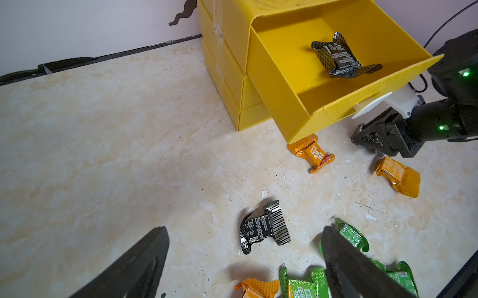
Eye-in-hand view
| end effector approach offset of the black cookie packet at (266, 226) | 13 centimetres. |
| the black cookie packet at (266, 226) sideways correction | Right 4 centimetres. |
